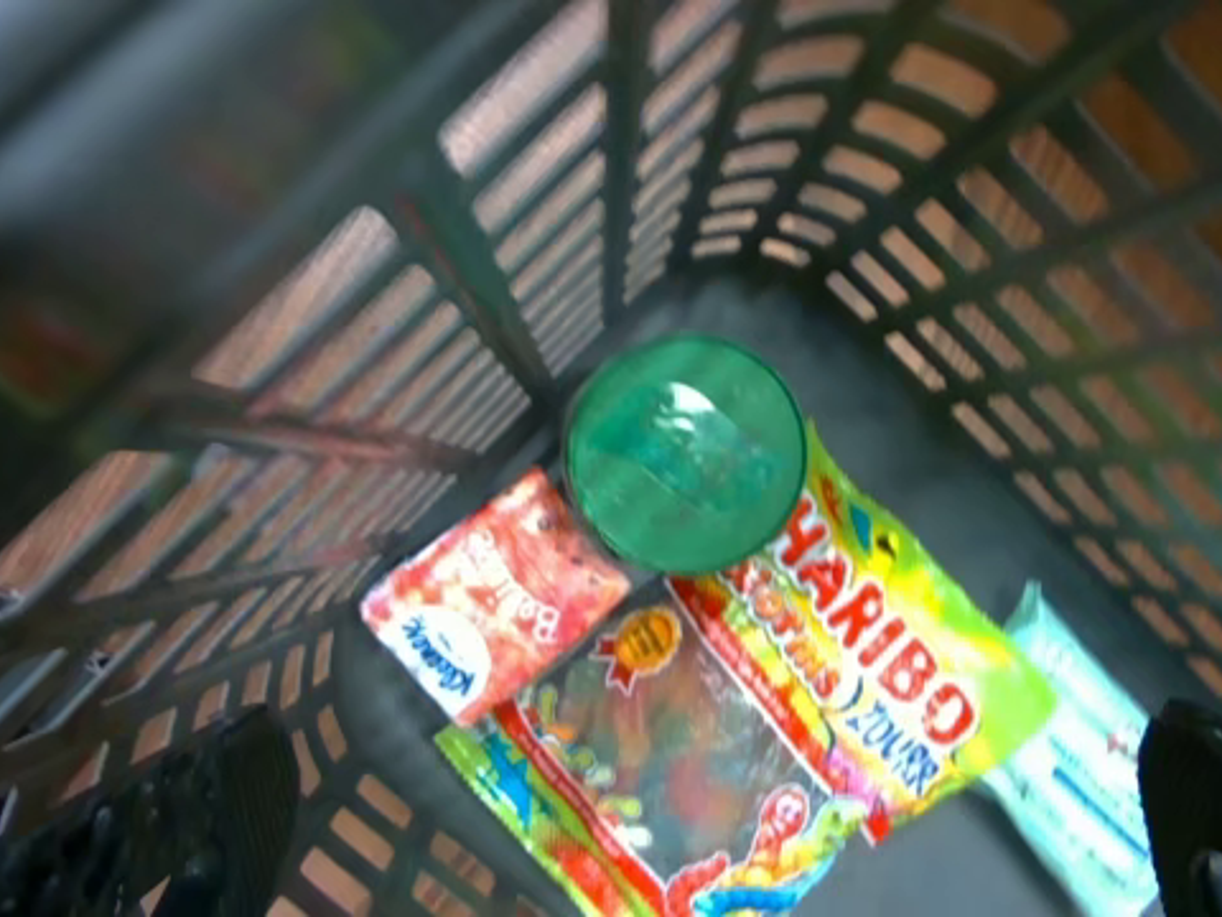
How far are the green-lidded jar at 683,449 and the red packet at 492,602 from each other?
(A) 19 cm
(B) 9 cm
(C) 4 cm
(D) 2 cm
(B)
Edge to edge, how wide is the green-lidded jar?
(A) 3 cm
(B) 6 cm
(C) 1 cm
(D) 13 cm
(B)
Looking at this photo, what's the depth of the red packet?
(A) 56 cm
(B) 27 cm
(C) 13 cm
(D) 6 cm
(B)
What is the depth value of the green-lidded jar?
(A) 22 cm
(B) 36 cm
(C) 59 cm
(A)
